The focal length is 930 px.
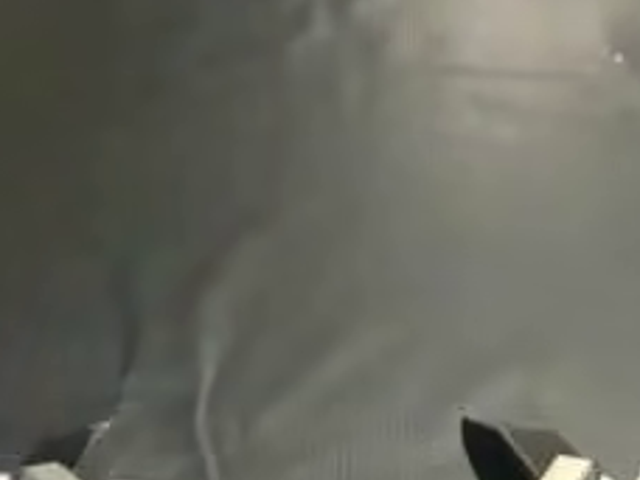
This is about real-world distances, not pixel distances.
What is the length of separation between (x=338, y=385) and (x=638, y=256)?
0.124 meters

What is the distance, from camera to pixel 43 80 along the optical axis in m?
0.429

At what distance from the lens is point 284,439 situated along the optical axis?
28.1cm

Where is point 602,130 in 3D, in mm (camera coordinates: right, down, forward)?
(118, -46, 399)

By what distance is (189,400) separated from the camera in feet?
0.959

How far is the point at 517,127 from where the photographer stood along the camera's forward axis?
40.1 cm

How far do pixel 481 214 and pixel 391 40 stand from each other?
0.434 ft

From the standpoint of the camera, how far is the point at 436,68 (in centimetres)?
43.5

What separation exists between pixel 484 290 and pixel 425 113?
0.108 m

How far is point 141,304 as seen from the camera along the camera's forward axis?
1.058 ft

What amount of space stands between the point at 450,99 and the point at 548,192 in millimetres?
72

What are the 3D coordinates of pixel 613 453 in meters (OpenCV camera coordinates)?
(0.086, 0.063, 0.280)

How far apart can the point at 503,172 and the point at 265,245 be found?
4.07 inches

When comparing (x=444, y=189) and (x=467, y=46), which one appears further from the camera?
(x=467, y=46)

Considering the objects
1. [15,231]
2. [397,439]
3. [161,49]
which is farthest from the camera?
[161,49]

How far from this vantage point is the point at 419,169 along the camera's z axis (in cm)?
37.9

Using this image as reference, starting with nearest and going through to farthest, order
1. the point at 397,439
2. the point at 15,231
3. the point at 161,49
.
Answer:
the point at 397,439, the point at 15,231, the point at 161,49

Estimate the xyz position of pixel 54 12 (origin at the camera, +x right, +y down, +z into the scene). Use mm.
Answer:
(-140, -119, 474)

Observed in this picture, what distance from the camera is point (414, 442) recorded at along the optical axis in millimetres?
282

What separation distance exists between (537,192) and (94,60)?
0.219 meters

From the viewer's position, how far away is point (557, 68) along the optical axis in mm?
434
